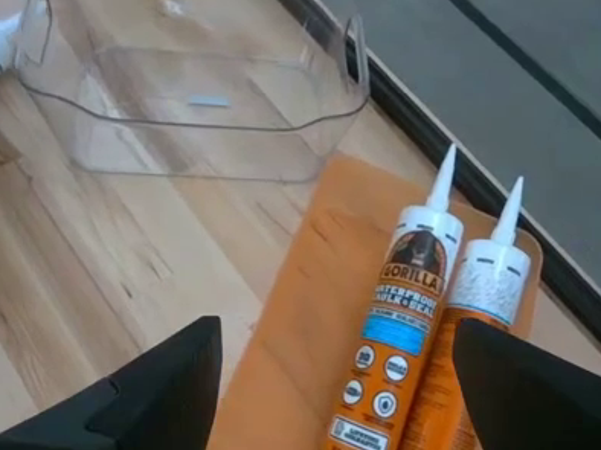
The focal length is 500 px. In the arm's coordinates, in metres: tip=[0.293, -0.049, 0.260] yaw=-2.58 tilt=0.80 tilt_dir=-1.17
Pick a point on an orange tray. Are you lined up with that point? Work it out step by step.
Orange tray: at (305, 293)
Going straight down, the gripper lands at: (243, 431)
Offset right in the image: about 0.048 m
Offset up in the image: about 0.110 m
Image right, in the arm's axes = (cos(yaw), sin(yaw)) = (cos(-2.58), sin(-2.58)) = (-0.846, -0.533)
Image up, in the arm's axes = (-sin(yaw), cos(yaw)) = (0.533, -0.846)
Move = offset right * image right + offset up * image up = 0.048 * (-0.846, -0.533) + 0.110 * (0.533, -0.846) = (0.018, -0.119) m
Goal = tip + move = (0.293, -0.049) + (0.018, -0.119) = (0.311, -0.168) m
Length of the move = sqrt(0.018^2 + (-0.119)^2) = 0.120 m
Lined up (within 0.02 m)? 0.120 >= 0.02, so no
